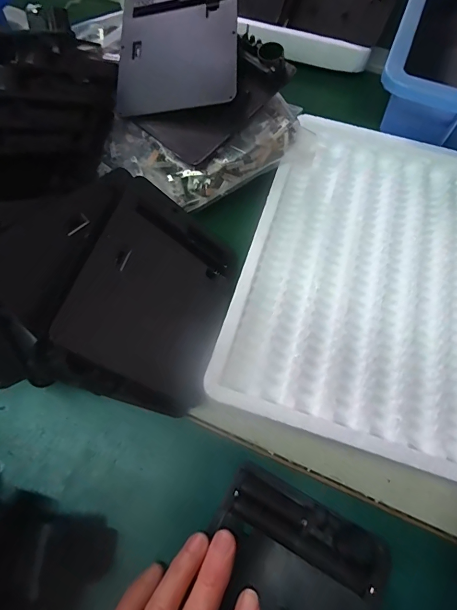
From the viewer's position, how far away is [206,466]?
269 mm

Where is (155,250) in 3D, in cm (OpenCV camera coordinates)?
(-5.1, -4.1, 26.2)

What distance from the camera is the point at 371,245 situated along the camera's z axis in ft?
1.03

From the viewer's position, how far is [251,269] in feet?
0.92

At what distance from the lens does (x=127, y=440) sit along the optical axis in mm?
277

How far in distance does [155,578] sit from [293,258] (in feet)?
0.74

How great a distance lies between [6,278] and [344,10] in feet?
1.48

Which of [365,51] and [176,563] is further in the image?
[365,51]

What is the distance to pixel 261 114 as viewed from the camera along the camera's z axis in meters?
0.31

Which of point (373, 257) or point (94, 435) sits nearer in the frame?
point (94, 435)

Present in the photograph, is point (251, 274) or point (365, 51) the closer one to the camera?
point (251, 274)

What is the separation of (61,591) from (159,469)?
7.8 centimetres

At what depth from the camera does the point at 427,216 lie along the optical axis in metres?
0.32

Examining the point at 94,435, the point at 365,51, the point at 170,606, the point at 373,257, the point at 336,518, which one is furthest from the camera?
the point at 365,51

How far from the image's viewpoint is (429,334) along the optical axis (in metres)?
0.28

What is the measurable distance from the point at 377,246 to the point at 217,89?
0.19 metres

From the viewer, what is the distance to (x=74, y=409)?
286mm

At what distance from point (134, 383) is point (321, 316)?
0.474ft

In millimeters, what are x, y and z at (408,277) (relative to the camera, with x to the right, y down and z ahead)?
(153, -24, 303)

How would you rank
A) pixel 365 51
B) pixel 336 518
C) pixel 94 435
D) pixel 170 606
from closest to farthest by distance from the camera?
pixel 170 606 < pixel 336 518 < pixel 94 435 < pixel 365 51

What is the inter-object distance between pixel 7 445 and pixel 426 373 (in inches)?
11.92

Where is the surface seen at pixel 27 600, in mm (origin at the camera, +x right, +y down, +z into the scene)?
(-109, 159, 227)

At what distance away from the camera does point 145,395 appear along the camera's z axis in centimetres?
24.6
